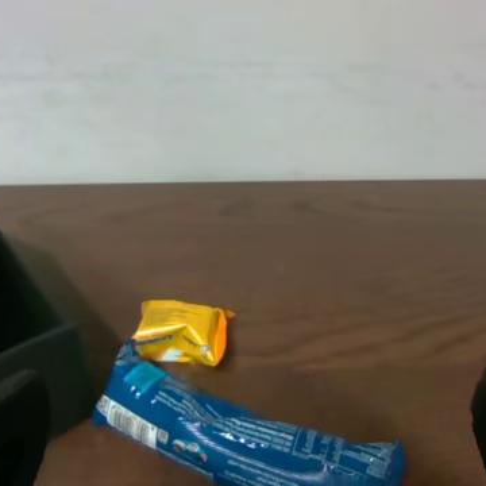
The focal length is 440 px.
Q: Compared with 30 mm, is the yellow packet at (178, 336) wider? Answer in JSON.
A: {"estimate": true}
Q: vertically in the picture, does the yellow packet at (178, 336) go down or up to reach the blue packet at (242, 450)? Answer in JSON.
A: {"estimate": "down"}
